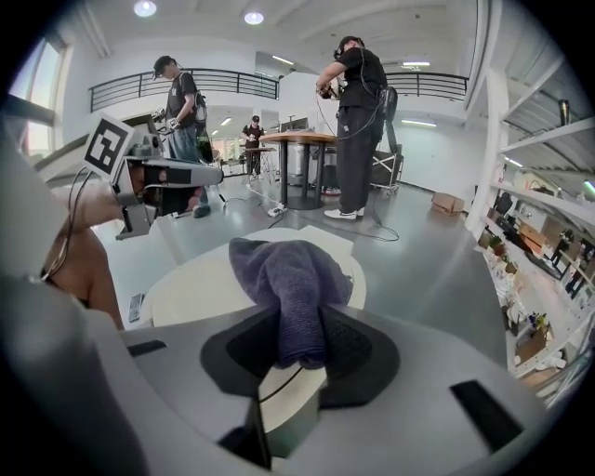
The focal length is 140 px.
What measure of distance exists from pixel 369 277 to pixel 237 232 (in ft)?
3.173

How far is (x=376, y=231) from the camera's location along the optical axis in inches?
44.63

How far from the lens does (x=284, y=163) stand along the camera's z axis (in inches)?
56.71

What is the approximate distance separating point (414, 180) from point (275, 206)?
5.151 m

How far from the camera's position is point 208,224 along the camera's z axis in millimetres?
1178

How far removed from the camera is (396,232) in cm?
111.7

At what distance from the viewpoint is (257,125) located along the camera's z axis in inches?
108.06

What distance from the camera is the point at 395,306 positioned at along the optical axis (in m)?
0.518

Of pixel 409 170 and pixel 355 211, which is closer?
pixel 355 211

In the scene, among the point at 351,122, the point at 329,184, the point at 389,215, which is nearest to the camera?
the point at 351,122

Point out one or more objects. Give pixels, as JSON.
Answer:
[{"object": "cloth", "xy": [290, 278]}]

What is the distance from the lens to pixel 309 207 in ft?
5.102

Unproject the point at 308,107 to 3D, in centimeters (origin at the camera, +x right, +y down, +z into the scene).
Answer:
(29.8, -366.4, 326.7)

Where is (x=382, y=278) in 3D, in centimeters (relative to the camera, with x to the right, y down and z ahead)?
(45.6, 24.6, 67.0)

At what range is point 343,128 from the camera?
2.800 ft

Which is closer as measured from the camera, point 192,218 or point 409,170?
point 192,218

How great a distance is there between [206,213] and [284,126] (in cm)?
399.1

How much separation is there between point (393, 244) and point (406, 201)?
1851 millimetres
